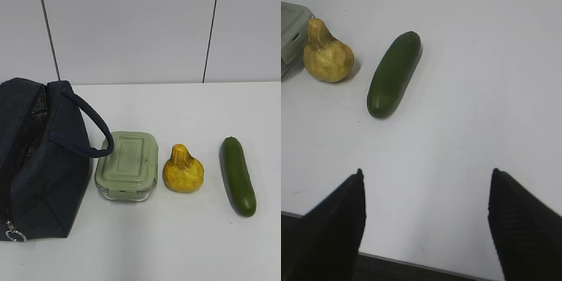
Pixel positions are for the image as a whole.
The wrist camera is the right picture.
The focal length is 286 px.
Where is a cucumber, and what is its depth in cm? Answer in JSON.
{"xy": [393, 74], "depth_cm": 41.8}
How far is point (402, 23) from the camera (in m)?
0.545
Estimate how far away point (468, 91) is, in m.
0.450
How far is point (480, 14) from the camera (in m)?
0.566
